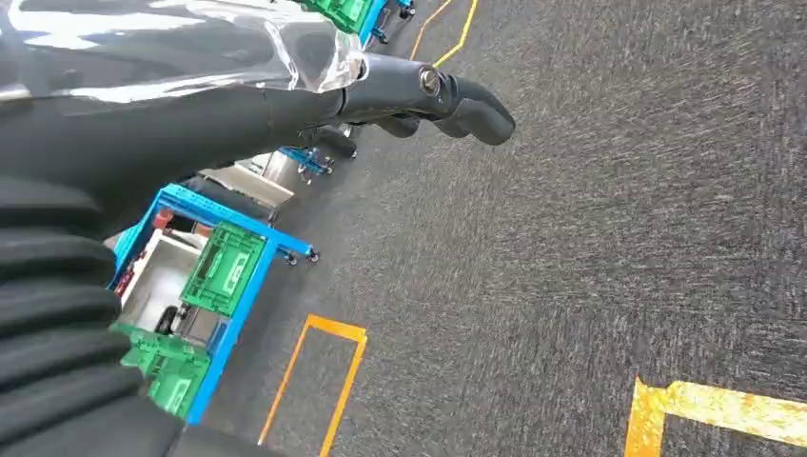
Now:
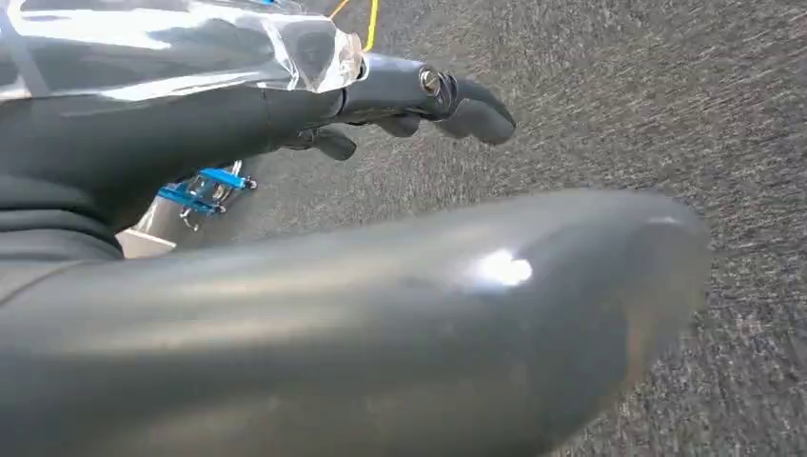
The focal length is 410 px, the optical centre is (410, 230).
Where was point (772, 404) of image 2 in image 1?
out of view
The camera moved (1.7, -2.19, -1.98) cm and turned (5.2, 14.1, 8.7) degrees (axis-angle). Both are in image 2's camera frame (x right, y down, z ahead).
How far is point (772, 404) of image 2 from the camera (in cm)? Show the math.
Match in image 1: out of view, so can't triangulate
Estimated depth ≈ 30.6 cm
